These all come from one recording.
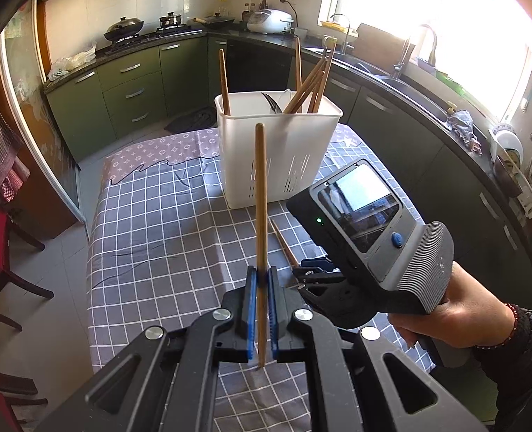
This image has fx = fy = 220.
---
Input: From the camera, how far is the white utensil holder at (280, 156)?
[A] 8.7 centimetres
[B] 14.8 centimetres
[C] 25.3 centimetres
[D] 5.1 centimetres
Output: C
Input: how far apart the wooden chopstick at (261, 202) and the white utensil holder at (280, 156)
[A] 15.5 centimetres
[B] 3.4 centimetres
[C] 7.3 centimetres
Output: A
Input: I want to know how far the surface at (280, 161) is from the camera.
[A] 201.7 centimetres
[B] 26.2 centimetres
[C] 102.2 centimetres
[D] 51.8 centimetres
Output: B
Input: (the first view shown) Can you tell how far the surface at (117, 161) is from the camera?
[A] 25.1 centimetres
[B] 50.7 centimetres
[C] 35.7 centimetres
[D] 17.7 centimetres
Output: C
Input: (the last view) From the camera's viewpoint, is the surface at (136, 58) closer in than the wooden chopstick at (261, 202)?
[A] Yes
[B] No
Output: B
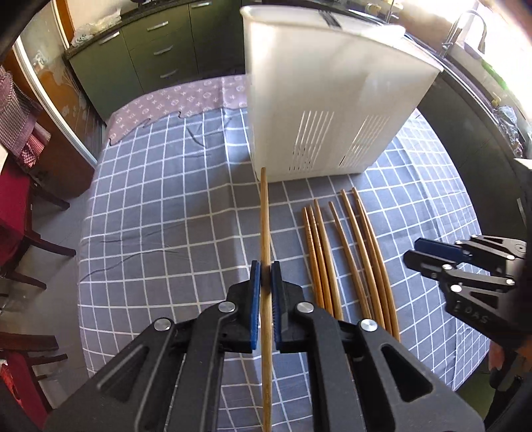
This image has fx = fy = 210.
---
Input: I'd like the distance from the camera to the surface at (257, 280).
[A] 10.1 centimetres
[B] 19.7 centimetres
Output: A
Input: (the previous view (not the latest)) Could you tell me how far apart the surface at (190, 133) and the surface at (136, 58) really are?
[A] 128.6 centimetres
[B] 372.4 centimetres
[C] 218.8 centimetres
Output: A
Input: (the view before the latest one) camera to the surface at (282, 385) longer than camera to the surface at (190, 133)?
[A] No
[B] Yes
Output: A
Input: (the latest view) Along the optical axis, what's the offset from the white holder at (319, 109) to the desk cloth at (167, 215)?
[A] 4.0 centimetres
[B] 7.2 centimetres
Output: B
